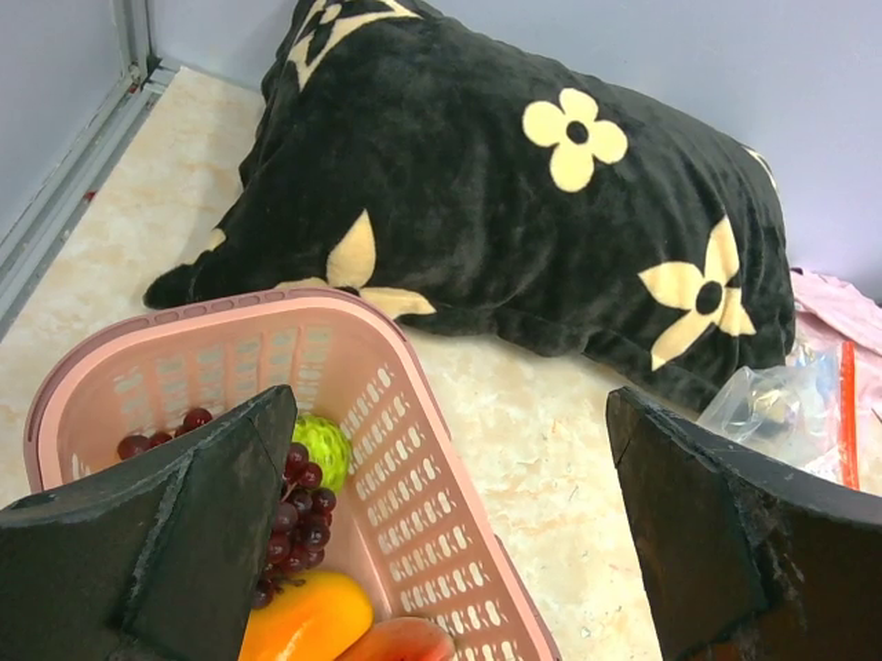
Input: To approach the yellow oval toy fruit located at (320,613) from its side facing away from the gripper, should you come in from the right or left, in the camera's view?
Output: left
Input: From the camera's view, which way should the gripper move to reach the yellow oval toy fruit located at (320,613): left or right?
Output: left
